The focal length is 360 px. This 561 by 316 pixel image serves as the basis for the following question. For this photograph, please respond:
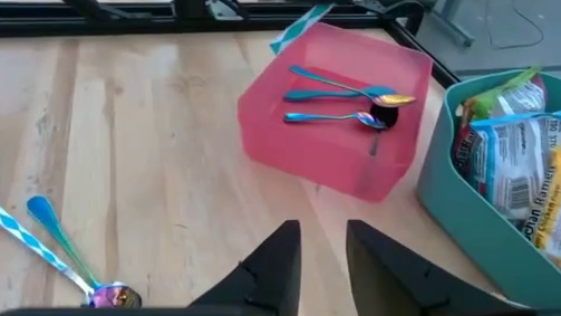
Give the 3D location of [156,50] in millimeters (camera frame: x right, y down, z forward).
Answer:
(-185, -159, 549)

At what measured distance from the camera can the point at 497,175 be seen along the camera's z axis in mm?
333

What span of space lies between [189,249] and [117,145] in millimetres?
157

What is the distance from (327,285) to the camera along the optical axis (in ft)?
1.021

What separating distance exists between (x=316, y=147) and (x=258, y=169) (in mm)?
76

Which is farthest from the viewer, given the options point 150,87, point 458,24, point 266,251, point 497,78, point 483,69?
point 458,24

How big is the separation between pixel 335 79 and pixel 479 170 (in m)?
0.271

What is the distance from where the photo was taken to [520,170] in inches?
13.11

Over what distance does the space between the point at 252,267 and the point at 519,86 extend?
399mm

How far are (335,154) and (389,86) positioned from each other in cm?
24.6

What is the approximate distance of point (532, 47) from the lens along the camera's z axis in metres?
2.829

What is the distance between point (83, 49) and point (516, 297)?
0.603m

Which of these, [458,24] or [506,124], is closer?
[506,124]

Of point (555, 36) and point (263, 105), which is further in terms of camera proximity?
point (555, 36)

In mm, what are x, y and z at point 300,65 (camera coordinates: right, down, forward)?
(30, -139, 548)

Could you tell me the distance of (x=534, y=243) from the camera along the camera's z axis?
31.5 cm

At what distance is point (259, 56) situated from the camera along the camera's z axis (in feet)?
1.894

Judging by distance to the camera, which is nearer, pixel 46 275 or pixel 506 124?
pixel 46 275

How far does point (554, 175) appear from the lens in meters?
0.324

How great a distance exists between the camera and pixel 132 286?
0.291 meters

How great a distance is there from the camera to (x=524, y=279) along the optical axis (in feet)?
0.937

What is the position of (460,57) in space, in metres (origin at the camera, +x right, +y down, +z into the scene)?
(1.278, -0.714, 2.565)

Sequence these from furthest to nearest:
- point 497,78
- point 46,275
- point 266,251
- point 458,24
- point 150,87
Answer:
point 458,24
point 150,87
point 497,78
point 46,275
point 266,251
